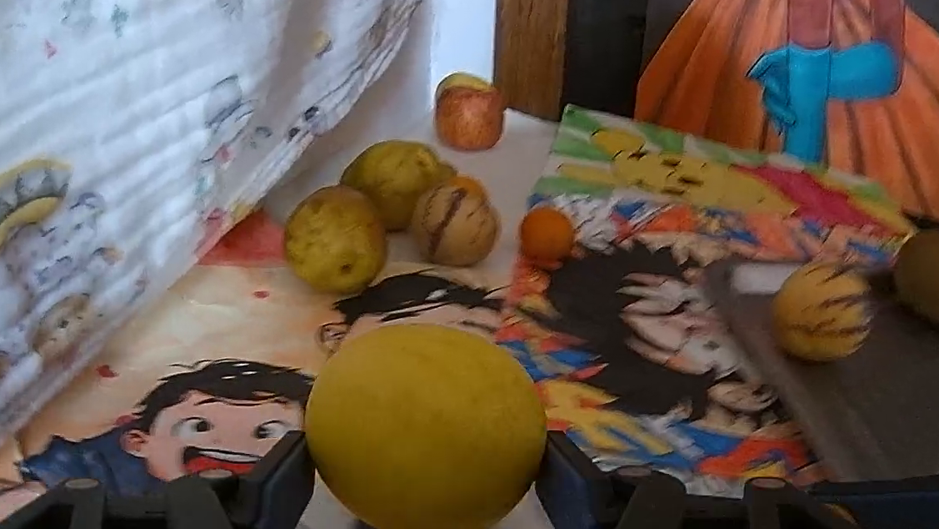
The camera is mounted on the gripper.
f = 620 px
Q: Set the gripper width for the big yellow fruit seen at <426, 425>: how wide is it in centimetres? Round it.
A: 5 cm
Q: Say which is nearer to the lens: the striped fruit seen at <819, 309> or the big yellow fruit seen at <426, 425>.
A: The big yellow fruit
